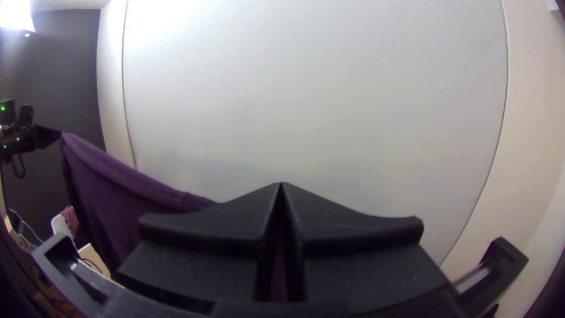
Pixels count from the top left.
Operator: the depth at the point at (436, 16)?
Robot: Around 5.0 inches.
